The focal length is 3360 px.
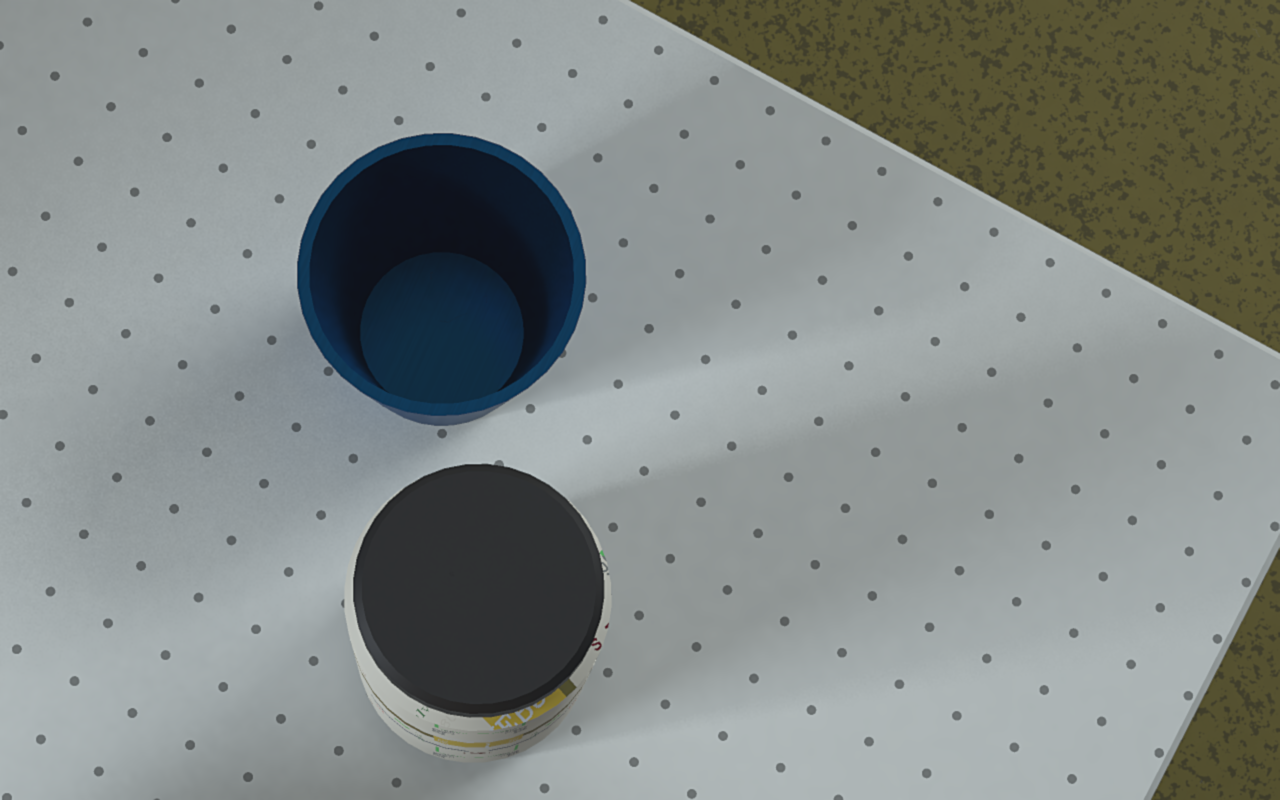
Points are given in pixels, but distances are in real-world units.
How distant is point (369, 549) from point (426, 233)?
15.4cm

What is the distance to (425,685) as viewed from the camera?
73.1 centimetres

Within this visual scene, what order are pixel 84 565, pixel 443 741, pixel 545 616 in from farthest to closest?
pixel 84 565 → pixel 443 741 → pixel 545 616

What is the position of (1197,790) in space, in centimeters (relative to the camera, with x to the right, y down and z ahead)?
(24.7, 17.3, 148.6)

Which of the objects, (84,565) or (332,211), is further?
(84,565)

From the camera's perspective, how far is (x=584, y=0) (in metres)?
0.90

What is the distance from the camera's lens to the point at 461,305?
0.88 metres

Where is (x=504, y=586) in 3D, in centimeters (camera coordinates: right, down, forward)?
(-3.0, 4.1, 73.6)

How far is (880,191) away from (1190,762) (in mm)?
654

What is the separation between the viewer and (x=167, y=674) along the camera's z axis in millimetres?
866

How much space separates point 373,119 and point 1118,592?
23.4 centimetres

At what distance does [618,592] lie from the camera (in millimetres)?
876

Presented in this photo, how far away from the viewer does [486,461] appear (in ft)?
2.89

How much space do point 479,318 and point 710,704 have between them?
118 mm

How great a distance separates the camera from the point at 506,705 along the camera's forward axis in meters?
0.73

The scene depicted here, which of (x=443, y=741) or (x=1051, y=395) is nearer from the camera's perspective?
(x=443, y=741)

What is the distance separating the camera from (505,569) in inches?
29.00
